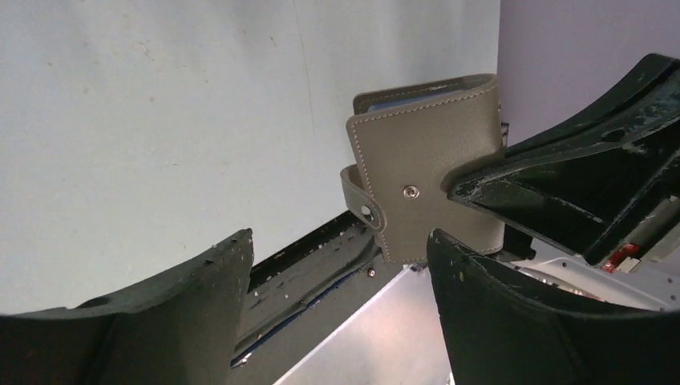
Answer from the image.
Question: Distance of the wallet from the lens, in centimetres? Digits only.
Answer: 18.8

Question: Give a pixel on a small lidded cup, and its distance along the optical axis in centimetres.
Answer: Not in view

